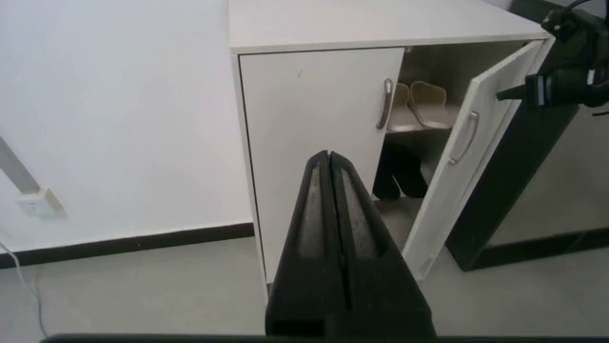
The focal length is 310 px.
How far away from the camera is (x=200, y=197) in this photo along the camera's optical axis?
42.87 inches

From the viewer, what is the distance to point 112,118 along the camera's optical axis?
2.768 ft

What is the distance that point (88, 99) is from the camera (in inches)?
31.43

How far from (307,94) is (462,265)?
40.40 inches

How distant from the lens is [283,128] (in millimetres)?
562

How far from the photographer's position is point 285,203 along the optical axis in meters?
0.699

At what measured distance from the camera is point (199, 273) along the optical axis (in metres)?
1.151

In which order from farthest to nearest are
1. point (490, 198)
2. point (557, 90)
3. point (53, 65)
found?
point (490, 198), point (53, 65), point (557, 90)

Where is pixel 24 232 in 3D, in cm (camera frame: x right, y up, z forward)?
(-95.8, -19.2, 105.1)

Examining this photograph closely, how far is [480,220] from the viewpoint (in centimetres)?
108.5

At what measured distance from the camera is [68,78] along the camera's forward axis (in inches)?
29.79

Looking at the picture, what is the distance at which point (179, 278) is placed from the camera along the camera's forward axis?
1.135 metres

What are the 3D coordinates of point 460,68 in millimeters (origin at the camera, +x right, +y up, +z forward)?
(418, 288, 822)

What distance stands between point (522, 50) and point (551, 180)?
0.528 meters

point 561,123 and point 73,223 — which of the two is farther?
point 73,223

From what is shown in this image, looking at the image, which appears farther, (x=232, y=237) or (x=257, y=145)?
(x=232, y=237)

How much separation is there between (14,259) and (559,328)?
1.957 metres

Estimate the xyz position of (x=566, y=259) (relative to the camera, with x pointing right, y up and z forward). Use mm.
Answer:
(1084, -345, 1264)

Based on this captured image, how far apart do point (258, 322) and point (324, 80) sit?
2.817 feet

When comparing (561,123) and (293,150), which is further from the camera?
(561,123)

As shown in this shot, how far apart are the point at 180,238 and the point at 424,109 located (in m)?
0.975

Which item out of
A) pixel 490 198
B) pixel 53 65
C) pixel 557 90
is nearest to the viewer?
pixel 557 90

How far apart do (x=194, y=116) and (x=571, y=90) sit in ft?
2.723
